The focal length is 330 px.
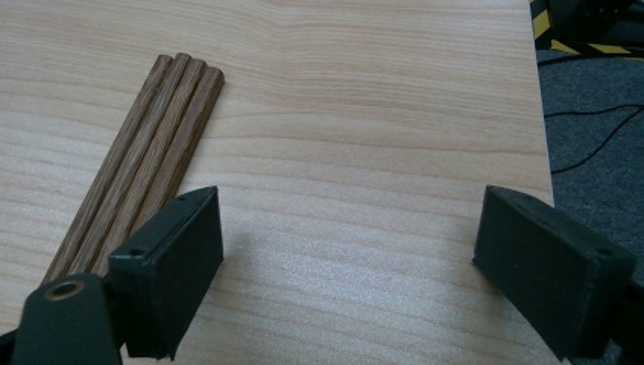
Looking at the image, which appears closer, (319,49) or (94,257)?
(94,257)

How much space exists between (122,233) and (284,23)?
4.47 inches

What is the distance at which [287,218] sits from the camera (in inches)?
4.32

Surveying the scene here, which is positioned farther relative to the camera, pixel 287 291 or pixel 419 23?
pixel 419 23

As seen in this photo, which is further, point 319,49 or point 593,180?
point 593,180

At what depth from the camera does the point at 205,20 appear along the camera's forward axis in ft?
0.517

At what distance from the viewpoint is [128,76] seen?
0.142 meters

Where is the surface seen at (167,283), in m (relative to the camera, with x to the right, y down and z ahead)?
(-0.029, 0.019, 0.062)

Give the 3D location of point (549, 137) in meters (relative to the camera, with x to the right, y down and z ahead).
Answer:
(0.567, -0.110, 0.814)

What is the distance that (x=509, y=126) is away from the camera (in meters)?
0.123

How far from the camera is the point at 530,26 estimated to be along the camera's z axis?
14.8 cm

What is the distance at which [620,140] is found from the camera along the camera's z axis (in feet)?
2.626

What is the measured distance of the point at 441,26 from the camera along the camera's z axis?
15.0 centimetres

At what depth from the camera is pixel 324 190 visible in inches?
4.49

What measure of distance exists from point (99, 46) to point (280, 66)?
0.087 meters

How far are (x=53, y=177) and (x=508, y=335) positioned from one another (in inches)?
6.30

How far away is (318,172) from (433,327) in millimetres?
61

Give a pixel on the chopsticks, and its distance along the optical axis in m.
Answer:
[143,160], 0.115 m
